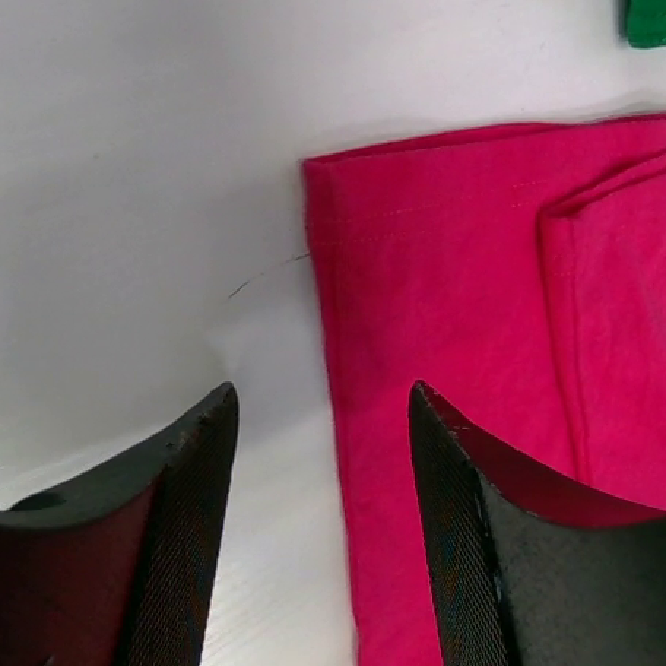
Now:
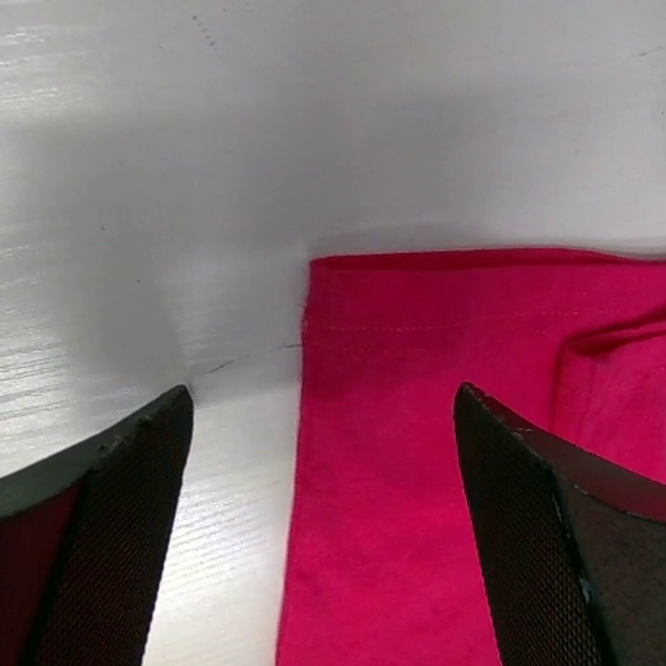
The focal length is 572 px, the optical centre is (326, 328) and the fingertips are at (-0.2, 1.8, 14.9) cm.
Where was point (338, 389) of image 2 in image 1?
[354, 290]
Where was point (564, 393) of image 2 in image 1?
[551, 261]
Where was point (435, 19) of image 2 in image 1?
out of view
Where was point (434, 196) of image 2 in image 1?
[395, 86]
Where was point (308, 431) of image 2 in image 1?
[336, 342]
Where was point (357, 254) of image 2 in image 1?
[340, 151]
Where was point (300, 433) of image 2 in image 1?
[327, 346]
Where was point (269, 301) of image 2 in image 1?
[271, 211]
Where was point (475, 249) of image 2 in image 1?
[442, 132]
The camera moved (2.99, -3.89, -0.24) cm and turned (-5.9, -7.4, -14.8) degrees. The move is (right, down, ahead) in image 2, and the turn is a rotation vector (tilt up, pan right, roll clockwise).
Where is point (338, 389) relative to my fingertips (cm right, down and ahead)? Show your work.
Match in image 1: (354, 290)
Lens distortion: small
With the camera's turn undone = (354, 290) rotated by (5.9, 7.4, 14.8) degrees = (446, 248)
Parallax in y = 248 - 389 = -141 px
Pixels from centre = 248 - 328 = -80 px
Depth = (focal length * move down - pixels from centre * move ahead) / parallax = (572 * (-3.89) - (-80) * (-0.24)) / (-141) = (-2225.08 - 19.2) / (-141) = -2244.28 / (-141) = 15.9 cm
Right of the camera = (x - centre x) * depth / focal length = (338 - 326) * 15.9 / 572 = 0.3 cm
Down from the camera = (y - centre y) * depth / focal length = (389 - 328) * 15.9 / 572 = 1.7 cm
Offset = (right, down, depth) - fingertips = (0.3, 1.7, 15.9) - (-0.2, 1.8, 14.9) = (0.5, -0.1, 1.0) cm
Between the fingers? maybe
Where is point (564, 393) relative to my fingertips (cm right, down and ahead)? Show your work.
Match in image 1: (551, 261)
Lens distortion: small
With the camera's turn undone = (551, 261) rotated by (5.9, 7.4, 14.8) degrees = (663, 270)
Parallax in y = 270 - 393 = -123 px
Pixels from centre = 270 - 328 = -58 px
Depth = (focal length * move down - pixels from centre * move ahead) / parallax = (572 * (-3.89) - (-58) * (-0.24)) / (-123) = (-2225.08 - 13.92) / (-123) = -2239 / (-123) = 18.2 cm
Right of the camera = (x - centre x) * depth / focal length = (564 - 326) * 18.2 / 572 = 7.6 cm
Down from the camera = (y - centre y) * depth / focal length = (393 - 328) * 18.2 / 572 = 2.1 cm
Offset = (right, down, depth) - fingertips = (7.6, 2.1, 18.2) - (-0.2, 1.8, 14.9) = (7.8, 0.3, 3.3) cm
Between the fingers? no
